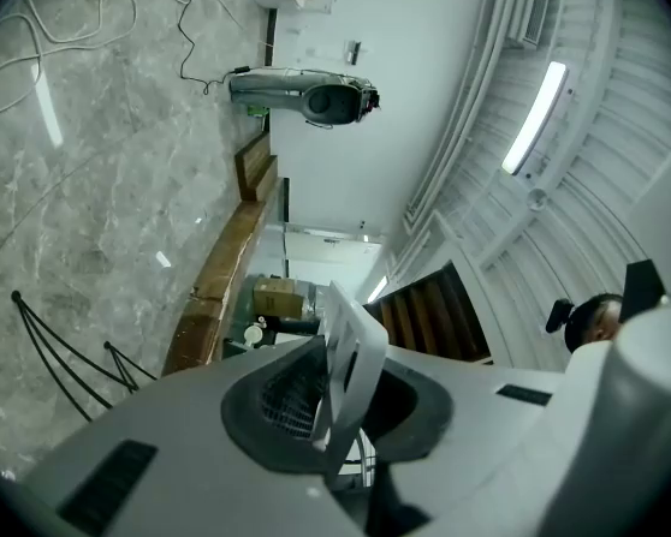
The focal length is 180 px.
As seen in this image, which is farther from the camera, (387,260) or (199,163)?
(387,260)

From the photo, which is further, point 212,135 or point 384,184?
point 384,184

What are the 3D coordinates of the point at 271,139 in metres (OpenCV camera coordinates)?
(-0.922, -1.849, 2.147)

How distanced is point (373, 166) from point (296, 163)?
3.978ft

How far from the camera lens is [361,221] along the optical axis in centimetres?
351.1

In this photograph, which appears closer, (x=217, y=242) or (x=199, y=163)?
(x=199, y=163)

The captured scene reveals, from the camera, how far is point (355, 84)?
3.174 ft

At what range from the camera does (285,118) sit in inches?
75.55

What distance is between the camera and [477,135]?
1.79 meters

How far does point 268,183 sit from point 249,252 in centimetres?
115.2

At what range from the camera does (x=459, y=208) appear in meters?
2.34

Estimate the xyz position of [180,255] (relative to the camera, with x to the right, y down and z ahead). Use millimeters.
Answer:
(-1008, -67, 961)

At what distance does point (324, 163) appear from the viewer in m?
2.51

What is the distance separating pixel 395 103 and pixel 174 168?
260.3 centimetres

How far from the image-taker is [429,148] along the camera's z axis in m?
2.30

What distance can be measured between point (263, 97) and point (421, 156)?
7.914ft

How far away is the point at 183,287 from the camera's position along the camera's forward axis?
1.02m

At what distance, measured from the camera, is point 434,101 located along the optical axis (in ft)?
5.66

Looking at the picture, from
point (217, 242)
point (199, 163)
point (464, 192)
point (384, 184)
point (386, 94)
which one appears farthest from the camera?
point (384, 184)

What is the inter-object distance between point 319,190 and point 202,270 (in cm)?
228.6

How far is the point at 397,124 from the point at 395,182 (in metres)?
0.95

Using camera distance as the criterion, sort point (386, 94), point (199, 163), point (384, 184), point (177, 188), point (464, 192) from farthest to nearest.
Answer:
1. point (384, 184)
2. point (464, 192)
3. point (386, 94)
4. point (199, 163)
5. point (177, 188)

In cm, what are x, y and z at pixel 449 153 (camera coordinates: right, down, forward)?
(164.1, -160.0, 205.2)
